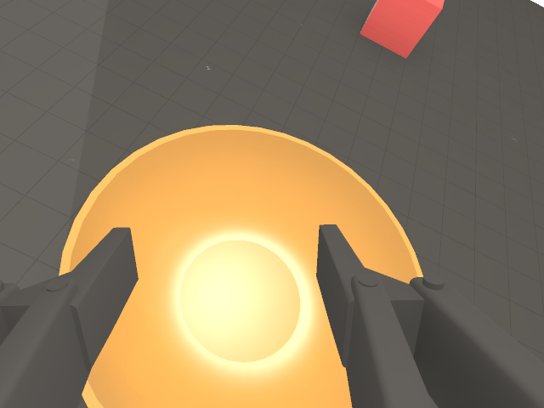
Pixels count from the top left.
Query: What's the distance from my viewpoint to point [476, 51]?
Result: Roughly 400 millimetres.
Query: Which one is more distant from the lens: the bowl at [230, 270] or the block at [400, 23]?
Result: The block.
Query: Depth comparison between point [246, 312] and point [489, 314]: which is farther?
Result: Point [489, 314].
Query: Need to know if point [9, 274] is further from the camera than point [349, 203]. Return a boolean.
Result: False
Query: how far away is point [293, 140] from the camera in this shot
Result: Roughly 190 millimetres.
